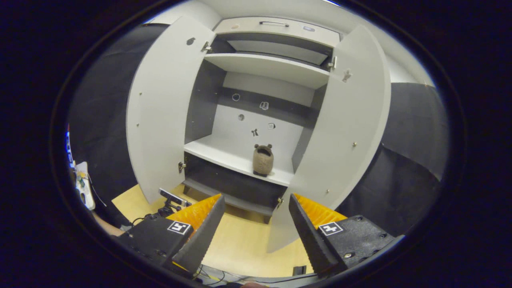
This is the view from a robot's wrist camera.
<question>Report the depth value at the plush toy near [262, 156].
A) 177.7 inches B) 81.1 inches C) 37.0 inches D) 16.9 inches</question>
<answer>D)</answer>
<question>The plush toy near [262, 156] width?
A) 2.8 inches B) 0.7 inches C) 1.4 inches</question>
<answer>A)</answer>
